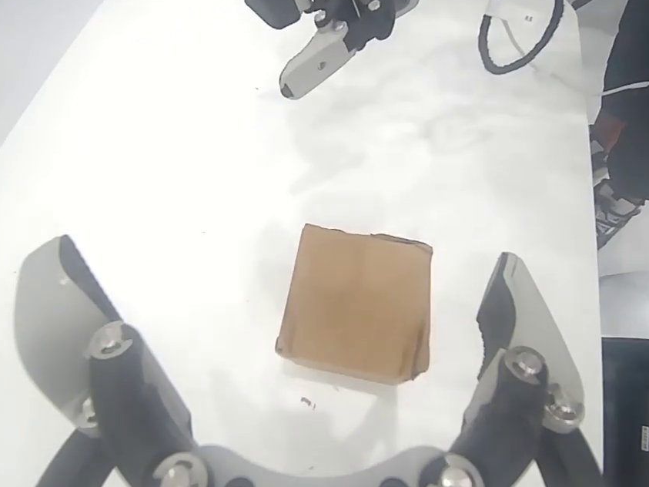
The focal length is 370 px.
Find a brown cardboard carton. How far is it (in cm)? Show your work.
Position in the image: (356, 304)
Edge pixels: (347, 375), (378, 234)
Size in the image = √((378 − 347)² + (375 − 234)²) = 144 px
Real size ≈ 8.3 cm
Depth = focal length × real size ÷ size in the image = 370 × 8.3 ÷ 144 = 21.3 cm
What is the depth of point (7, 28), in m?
1.540
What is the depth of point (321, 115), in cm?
37.3
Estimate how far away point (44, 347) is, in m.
0.082
